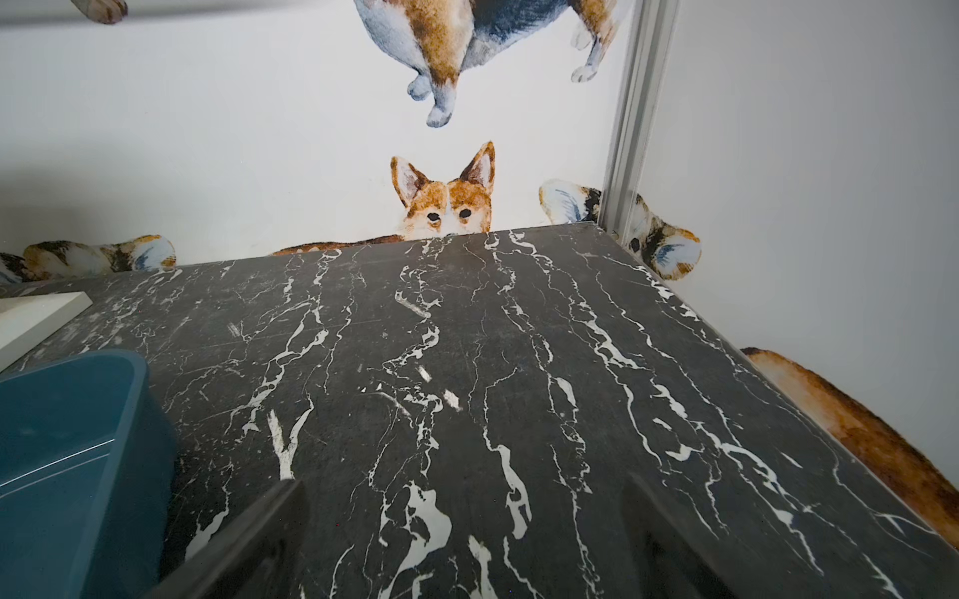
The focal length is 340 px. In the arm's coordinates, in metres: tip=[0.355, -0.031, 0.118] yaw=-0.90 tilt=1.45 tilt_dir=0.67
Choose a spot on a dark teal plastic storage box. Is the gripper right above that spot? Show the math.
Dark teal plastic storage box: pixel (88, 442)
Going straight down, the gripper lands: below the image
Error right in the image: about -0.268 m
Error up in the image: about 0.092 m
Image right, in the arm's axes = (cos(yaw), sin(yaw)) = (cos(-0.90), sin(-0.90)) = (0.622, -0.783)
Image up, in the arm's axes = (-sin(yaw), cos(yaw)) = (0.783, 0.622)
Move = error right * image right + error up * image up = -0.268 * (0.622, -0.783) + 0.092 * (0.783, 0.622) = (-0.095, 0.267) m
New position = tip + move = (0.355, -0.031) + (-0.095, 0.267) = (0.260, 0.236) m
Length of the move = sqrt((-0.095)^2 + 0.267^2) = 0.283 m
Lined up (within 0.02 m)? 0.283 >= 0.02, so no
